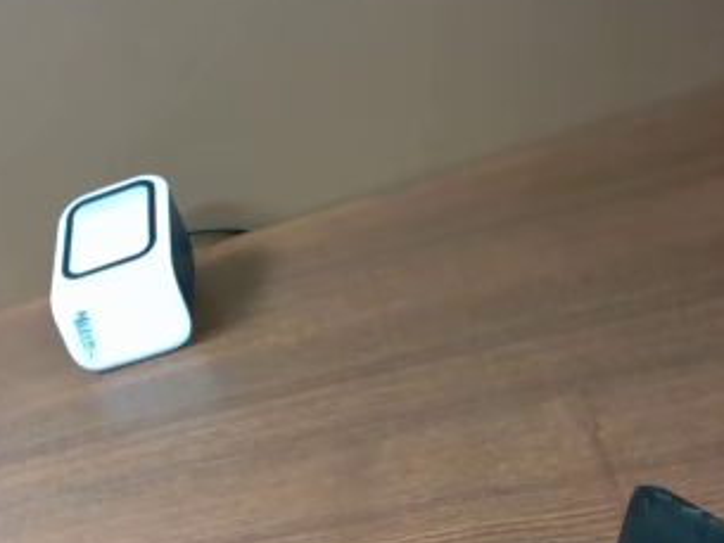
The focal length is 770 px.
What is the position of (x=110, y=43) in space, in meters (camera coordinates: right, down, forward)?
(-0.191, -0.173, 0.558)

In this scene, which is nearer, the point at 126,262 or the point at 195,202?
the point at 126,262

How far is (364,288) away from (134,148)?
232mm

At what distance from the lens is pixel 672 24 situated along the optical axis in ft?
1.931

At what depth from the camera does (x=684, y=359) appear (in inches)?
14.79

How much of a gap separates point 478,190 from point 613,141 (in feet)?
0.336

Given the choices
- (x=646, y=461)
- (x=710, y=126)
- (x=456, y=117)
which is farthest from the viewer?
(x=456, y=117)

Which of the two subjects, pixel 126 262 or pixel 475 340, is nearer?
pixel 475 340

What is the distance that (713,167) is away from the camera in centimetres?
51.5

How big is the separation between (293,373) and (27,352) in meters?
0.250

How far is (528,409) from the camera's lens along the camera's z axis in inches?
14.80

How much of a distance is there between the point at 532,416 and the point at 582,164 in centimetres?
25.3

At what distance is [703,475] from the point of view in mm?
319

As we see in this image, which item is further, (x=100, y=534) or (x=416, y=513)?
(x=100, y=534)

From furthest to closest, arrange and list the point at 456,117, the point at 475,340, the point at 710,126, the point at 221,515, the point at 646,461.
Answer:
the point at 456,117 > the point at 710,126 > the point at 475,340 > the point at 221,515 > the point at 646,461

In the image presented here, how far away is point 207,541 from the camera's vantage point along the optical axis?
0.356 meters

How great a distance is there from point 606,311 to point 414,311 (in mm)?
107

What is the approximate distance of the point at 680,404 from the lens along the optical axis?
353mm

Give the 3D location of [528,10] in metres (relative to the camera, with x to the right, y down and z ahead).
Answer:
(0.118, -0.190, 0.574)

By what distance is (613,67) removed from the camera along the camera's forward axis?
0.601 m

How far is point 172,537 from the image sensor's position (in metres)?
0.365

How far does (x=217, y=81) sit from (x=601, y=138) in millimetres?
290

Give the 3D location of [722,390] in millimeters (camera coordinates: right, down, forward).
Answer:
(151, 50, 354)
